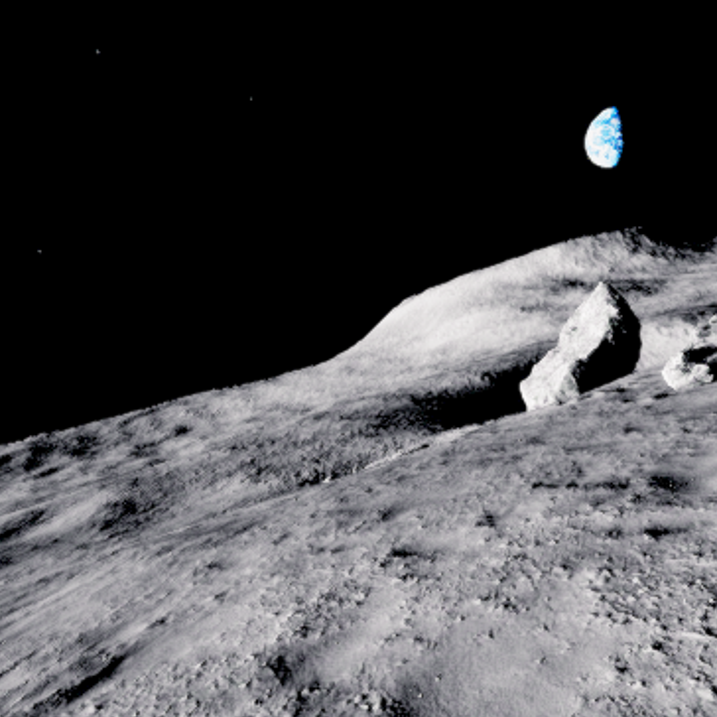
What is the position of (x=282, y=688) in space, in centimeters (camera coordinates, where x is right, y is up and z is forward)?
(-50, -230, 447)

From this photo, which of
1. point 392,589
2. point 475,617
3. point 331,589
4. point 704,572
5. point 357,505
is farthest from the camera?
point 357,505

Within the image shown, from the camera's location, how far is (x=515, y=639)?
393 cm

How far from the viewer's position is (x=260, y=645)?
550 centimetres

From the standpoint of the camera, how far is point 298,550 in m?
8.69

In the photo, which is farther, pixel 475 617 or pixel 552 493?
pixel 552 493

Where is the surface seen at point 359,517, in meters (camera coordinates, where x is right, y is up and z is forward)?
(0.07, -2.40, 9.52)

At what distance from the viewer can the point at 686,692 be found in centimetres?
281

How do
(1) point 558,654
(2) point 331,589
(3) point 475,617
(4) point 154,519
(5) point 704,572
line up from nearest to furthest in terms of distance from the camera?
(1) point 558,654, (5) point 704,572, (3) point 475,617, (2) point 331,589, (4) point 154,519

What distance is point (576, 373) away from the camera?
30.9m

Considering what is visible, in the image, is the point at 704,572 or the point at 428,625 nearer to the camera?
the point at 704,572

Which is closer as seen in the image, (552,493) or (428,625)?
(428,625)

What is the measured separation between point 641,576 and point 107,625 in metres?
6.76

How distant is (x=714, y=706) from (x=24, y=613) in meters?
11.7

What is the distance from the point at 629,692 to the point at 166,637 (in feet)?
17.0

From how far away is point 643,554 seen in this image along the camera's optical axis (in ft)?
15.0

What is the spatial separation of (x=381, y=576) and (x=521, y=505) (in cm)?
193

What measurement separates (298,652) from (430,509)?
3756mm

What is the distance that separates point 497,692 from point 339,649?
5.54 feet

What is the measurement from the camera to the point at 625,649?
336 cm

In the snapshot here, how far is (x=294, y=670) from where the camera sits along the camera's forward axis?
470cm

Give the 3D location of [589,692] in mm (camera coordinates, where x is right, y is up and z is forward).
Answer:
(1173, -1680, 3089)

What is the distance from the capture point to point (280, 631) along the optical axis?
567 cm
